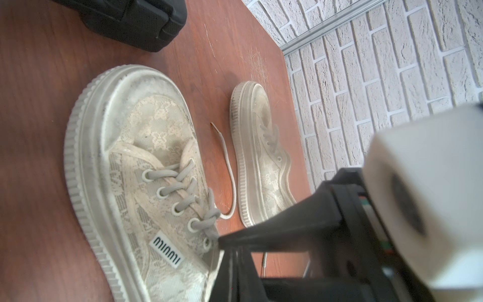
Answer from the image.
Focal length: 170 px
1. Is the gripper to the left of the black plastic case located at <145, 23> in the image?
No
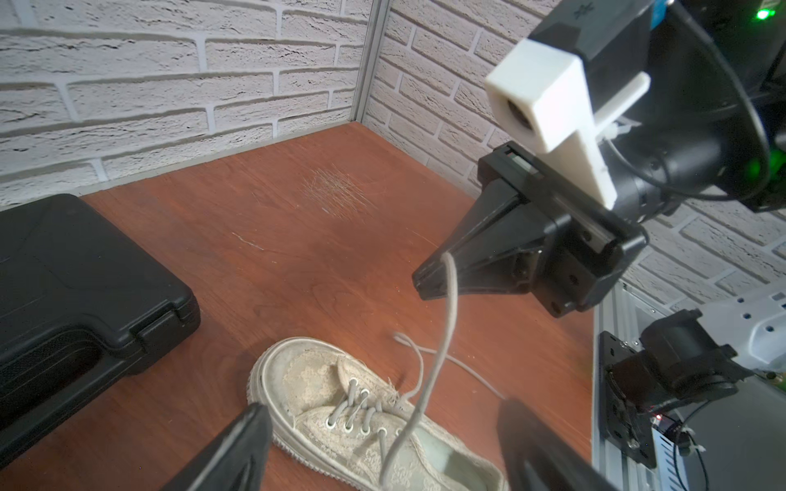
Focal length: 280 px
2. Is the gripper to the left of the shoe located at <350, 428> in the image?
No
